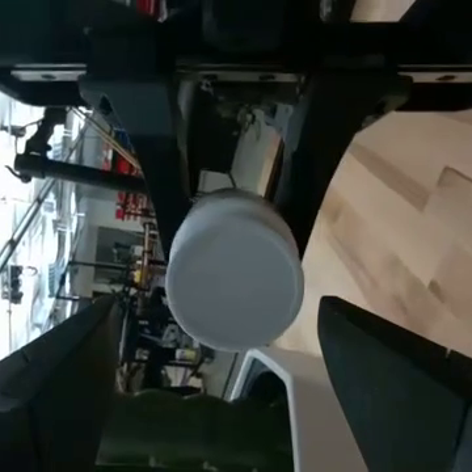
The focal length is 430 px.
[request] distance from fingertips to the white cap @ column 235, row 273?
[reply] 1.2 centimeters
